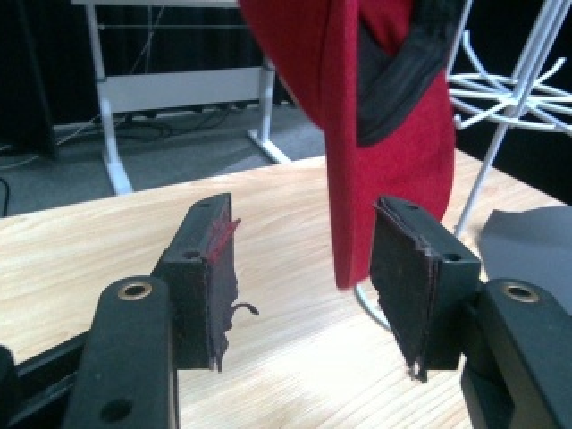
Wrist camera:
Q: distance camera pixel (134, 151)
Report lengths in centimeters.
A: 182.3 cm
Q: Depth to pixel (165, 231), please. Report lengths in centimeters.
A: 43.3 cm
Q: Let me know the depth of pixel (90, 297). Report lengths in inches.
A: 13.5 in
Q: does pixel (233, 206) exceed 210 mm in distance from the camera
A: yes
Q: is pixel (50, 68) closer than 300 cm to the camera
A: yes
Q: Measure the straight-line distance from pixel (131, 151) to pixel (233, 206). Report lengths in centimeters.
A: 152.0 cm
